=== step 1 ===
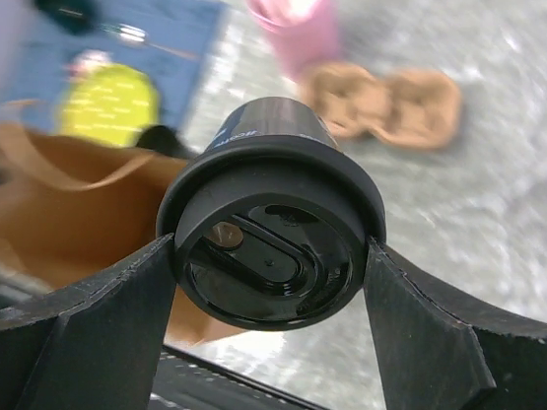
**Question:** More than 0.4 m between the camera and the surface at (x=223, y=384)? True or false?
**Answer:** true

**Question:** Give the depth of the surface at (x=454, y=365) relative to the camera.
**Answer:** about 0.066 m

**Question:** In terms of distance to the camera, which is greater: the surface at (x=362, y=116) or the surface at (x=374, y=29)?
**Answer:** the surface at (x=374, y=29)

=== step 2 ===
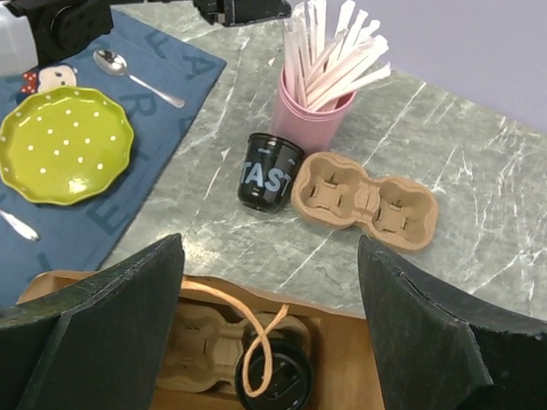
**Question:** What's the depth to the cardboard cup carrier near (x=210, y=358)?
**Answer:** about 0.513 m

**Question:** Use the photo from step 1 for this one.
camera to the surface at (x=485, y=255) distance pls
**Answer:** about 0.506 m

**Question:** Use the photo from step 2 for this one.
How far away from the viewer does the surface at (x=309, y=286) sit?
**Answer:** about 0.582 m

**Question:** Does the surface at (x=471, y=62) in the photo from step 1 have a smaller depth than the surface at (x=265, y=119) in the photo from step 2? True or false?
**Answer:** true

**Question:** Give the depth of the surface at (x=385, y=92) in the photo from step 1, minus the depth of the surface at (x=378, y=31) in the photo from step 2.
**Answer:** -0.139 m

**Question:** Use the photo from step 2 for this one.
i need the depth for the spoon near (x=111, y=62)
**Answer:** about 0.640 m

